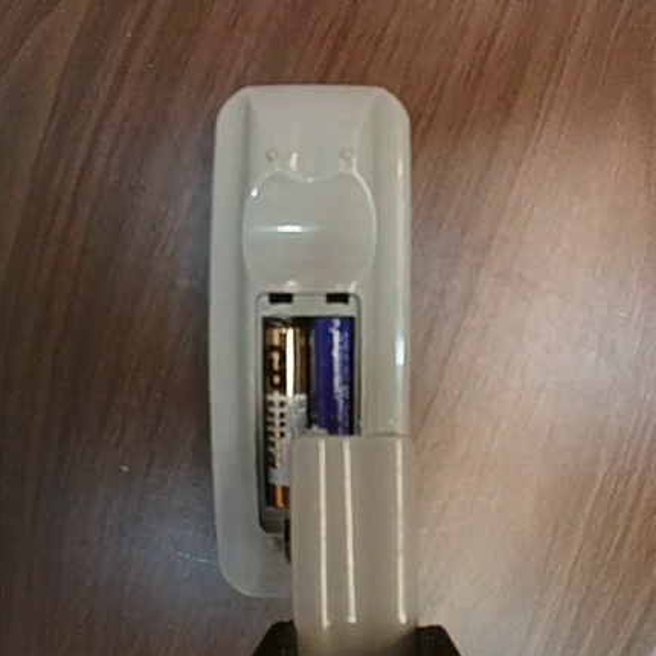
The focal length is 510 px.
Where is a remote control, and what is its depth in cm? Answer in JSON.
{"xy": [307, 170], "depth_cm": 11.0}
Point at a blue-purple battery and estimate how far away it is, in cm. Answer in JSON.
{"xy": [337, 374], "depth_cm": 11.5}
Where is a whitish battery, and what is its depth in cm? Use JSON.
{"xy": [282, 398], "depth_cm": 11.6}
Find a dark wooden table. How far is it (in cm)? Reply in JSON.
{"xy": [20, 305], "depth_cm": 13.1}
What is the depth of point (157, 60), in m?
0.126
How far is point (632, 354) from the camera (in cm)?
14.1
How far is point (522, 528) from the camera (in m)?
0.144
